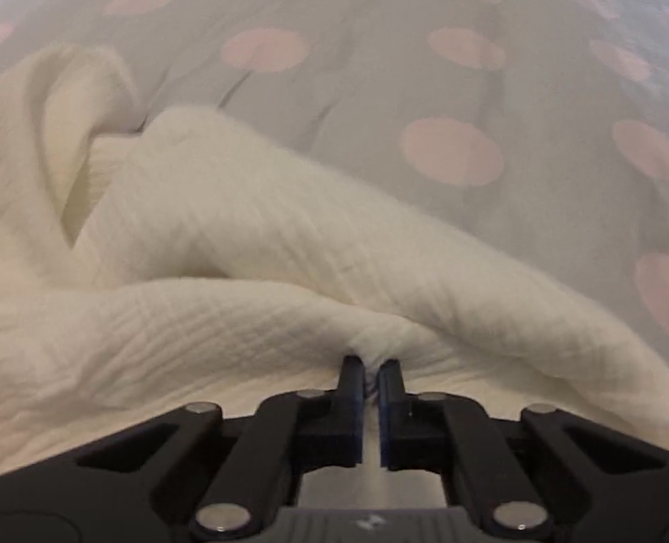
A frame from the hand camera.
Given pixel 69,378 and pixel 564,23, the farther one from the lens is pixel 564,23.
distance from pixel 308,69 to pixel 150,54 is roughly 5 in
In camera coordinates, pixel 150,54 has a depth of 15 in.
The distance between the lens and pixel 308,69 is 15 in.
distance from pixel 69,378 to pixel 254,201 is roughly 3 in
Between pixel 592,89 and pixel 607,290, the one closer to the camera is pixel 607,290.
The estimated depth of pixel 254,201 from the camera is 7 in.
